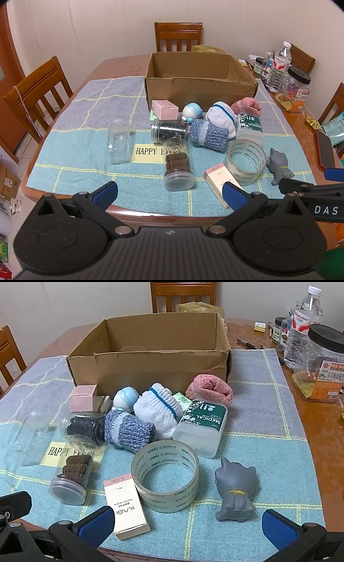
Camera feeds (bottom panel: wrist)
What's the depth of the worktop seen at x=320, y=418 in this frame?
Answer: 38.4 centimeters
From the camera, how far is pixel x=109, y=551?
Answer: 24.1 centimeters
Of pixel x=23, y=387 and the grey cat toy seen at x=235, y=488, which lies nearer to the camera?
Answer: the grey cat toy seen at x=235, y=488
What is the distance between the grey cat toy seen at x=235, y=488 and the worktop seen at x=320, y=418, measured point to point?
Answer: 26.9 centimeters
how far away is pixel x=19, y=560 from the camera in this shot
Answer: 5.0 centimeters
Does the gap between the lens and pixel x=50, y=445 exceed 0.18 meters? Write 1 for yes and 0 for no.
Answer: 1
